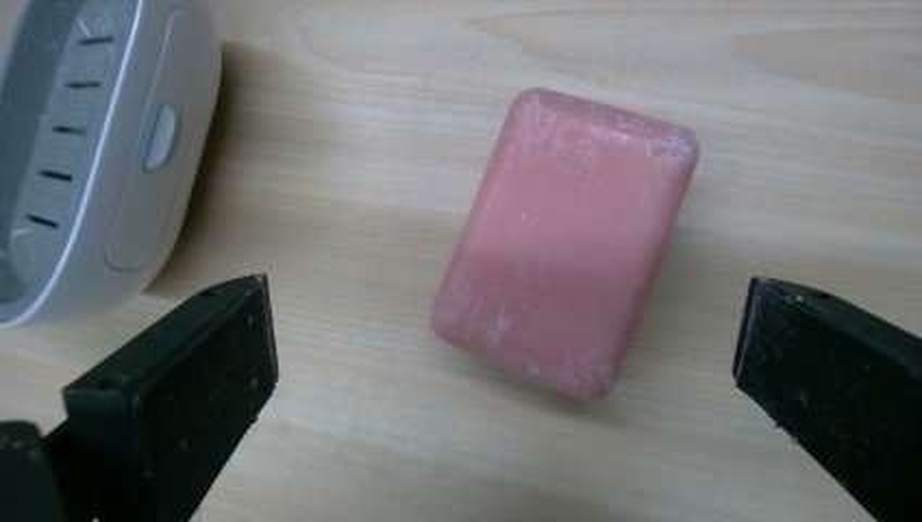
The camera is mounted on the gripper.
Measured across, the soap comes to 50 mm.
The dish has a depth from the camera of 129 mm.
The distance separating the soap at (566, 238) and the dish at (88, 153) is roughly 132 mm.
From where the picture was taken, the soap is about 122 mm away.
